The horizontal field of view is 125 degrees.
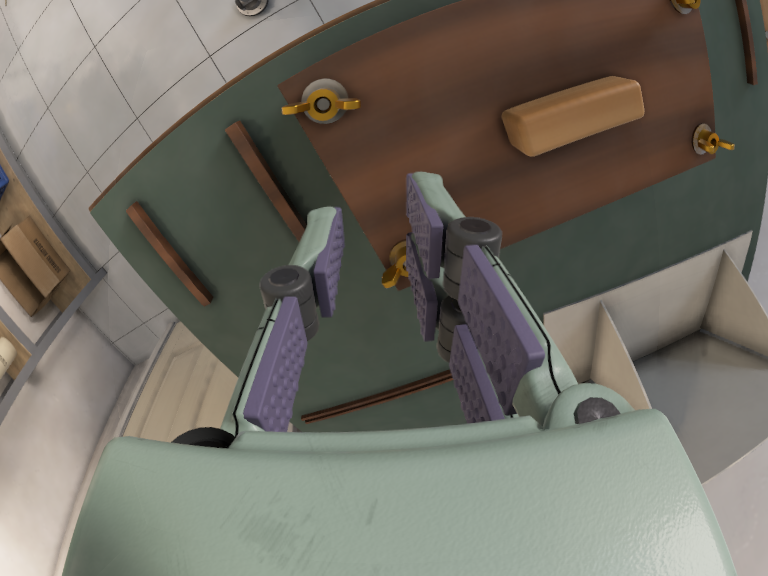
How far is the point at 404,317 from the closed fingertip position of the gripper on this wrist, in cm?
27.4

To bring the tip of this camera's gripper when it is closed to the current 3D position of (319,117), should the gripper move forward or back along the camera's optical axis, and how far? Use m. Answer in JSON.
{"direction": "forward", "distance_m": 0.024}

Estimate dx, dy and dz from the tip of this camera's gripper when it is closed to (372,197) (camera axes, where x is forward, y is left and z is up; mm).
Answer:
(64, 3, 35)

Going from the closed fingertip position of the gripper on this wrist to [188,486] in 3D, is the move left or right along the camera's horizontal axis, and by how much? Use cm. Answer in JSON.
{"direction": "left", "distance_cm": 2.0}

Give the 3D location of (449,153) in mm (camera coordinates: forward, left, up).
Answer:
(180, -36, 73)

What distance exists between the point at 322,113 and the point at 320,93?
0.010 m

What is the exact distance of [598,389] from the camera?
45 mm

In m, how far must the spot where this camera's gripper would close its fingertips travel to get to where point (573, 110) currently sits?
0.119

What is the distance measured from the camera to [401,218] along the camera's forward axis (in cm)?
20.2

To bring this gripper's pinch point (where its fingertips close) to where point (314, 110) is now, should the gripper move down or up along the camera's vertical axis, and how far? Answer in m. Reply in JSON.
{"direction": "up", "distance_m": 0.069}

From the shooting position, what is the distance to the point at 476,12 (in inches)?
5.24

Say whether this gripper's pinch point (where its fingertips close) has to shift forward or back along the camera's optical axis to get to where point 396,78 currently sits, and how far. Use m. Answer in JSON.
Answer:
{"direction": "forward", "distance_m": 0.025}

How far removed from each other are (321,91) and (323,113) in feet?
0.037

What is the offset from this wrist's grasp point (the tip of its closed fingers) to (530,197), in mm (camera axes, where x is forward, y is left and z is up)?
(67, -92, 39)

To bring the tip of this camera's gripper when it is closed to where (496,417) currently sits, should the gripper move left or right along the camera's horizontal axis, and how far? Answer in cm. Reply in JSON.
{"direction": "right", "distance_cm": 2.8}

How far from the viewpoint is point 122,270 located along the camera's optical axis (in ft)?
4.116

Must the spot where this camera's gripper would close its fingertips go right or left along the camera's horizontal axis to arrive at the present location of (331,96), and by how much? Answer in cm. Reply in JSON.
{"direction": "left", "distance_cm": 2.2}

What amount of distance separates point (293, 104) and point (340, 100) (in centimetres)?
2.2

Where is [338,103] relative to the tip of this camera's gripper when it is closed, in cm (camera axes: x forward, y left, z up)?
(1.7, 1.8, 7.0)

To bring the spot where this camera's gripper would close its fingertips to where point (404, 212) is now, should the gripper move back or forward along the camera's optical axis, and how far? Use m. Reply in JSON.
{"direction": "forward", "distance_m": 0.071}
